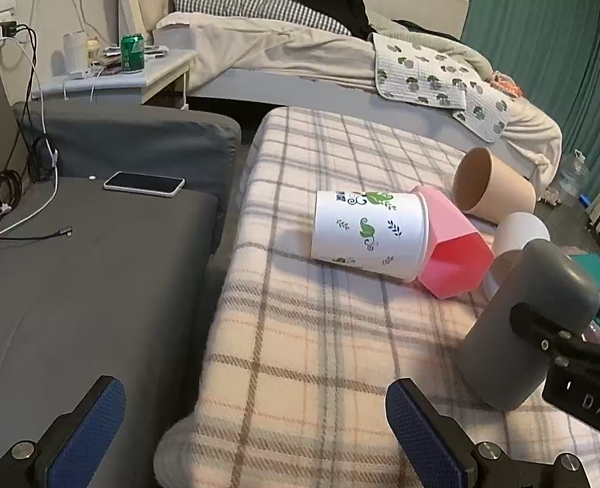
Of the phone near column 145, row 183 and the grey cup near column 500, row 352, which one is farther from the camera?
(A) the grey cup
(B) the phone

B

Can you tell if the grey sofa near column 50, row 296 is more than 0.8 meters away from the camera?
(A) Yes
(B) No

B

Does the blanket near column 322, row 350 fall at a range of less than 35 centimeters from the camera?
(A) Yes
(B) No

A

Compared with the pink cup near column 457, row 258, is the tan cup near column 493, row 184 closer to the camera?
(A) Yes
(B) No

B

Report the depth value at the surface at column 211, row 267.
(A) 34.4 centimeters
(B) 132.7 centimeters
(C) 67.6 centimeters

C

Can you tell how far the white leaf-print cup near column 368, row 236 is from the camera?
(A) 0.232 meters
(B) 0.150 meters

A

